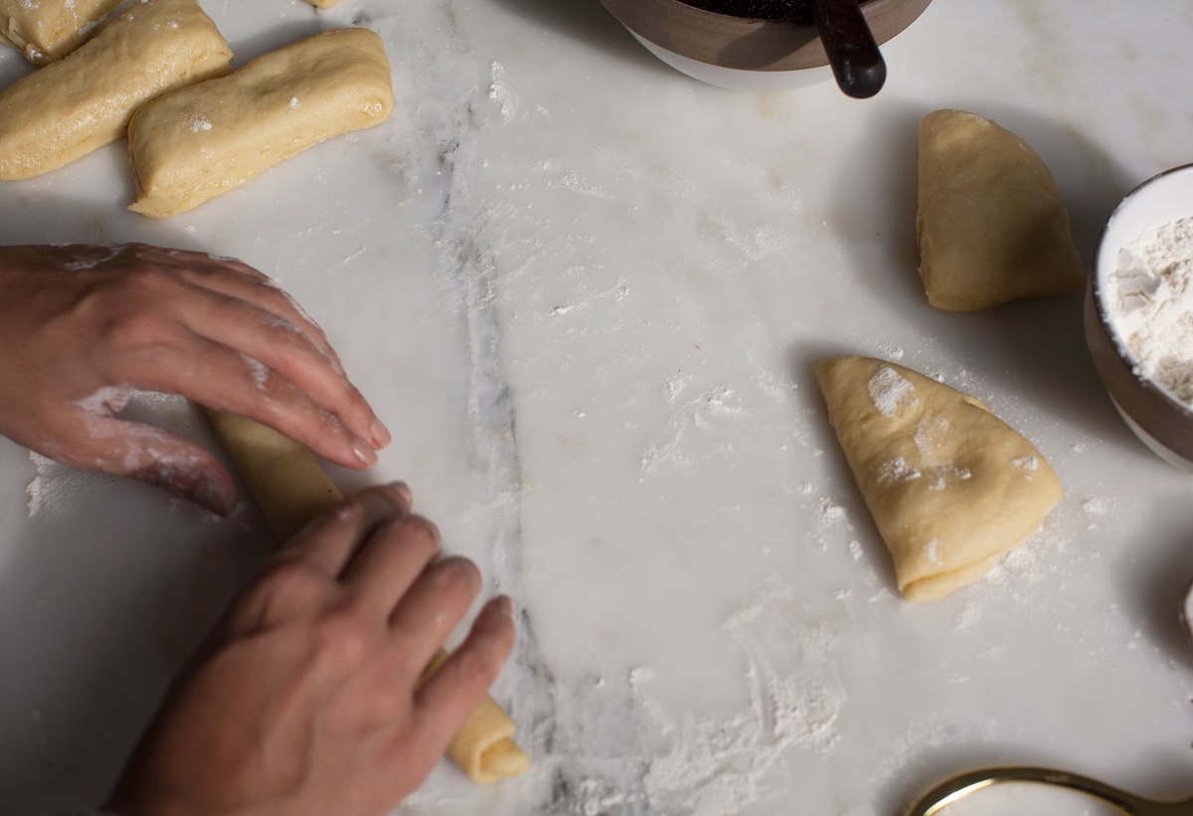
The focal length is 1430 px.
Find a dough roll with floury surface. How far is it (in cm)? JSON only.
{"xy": [311, 496], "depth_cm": 54.9}
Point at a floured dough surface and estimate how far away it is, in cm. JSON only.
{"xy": [255, 117], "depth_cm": 63.0}
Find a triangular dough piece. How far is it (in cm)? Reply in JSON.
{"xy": [936, 471], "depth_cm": 55.3}
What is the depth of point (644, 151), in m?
0.666
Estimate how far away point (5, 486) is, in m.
0.576
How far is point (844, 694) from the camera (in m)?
0.536
